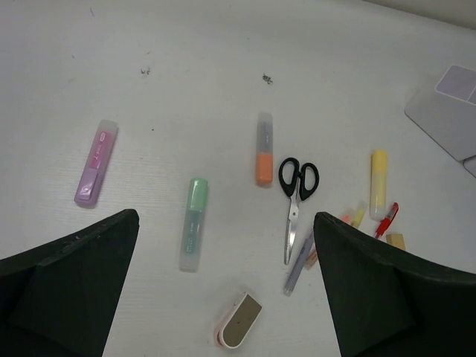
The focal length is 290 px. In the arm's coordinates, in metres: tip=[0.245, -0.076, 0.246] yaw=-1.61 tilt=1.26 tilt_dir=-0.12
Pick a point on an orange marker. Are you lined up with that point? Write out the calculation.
Orange marker: at (265, 119)
Going straight down, the gripper lands at: (183, 260)
Offset right in the image ≈ 0.113 m
Offset up in the image ≈ 0.225 m
Image right, in the arm's axes = (cos(yaw), sin(yaw)) = (cos(-1.61), sin(-1.61)) = (-0.039, -0.999)
Image up, in the arm's axes = (-sin(yaw), cos(yaw)) = (0.999, -0.039)
Move = offset right · image right + offset up · image up = 0.113 · (-0.039, -0.999) + 0.225 · (0.999, -0.039) = (0.220, -0.122) m
Goal = tip + move = (0.245, -0.076) + (0.220, -0.122) = (0.465, -0.198) m
Length of the move = √(0.220² + (-0.122)²) = 0.252 m
Lined up (within 0.02 m)? 0.252 ≥ 0.02, so no
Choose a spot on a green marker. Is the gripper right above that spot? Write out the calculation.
Green marker: at (189, 259)
Going straight down, the gripper lands at: (183, 260)
Offset right in the image ≈ 0.008 m
Offset up in the image ≈ 0.002 m
Image right, in the arm's axes = (cos(yaw), sin(yaw)) = (cos(-1.61), sin(-1.61)) = (-0.039, -0.999)
Image up, in the arm's axes = (-sin(yaw), cos(yaw)) = (0.999, -0.039)
Move = offset right · image right + offset up · image up = 0.008 · (-0.039, -0.999) + 0.002 · (0.999, -0.039) = (0.002, -0.008) m
Goal = tip + move = (0.245, -0.076) + (0.002, -0.008) = (0.247, -0.084) m
Length of the move = √(0.002² + (-0.008)²) = 0.008 m
Lined up (within 0.02 m)? 0.008 < 0.02, so yes
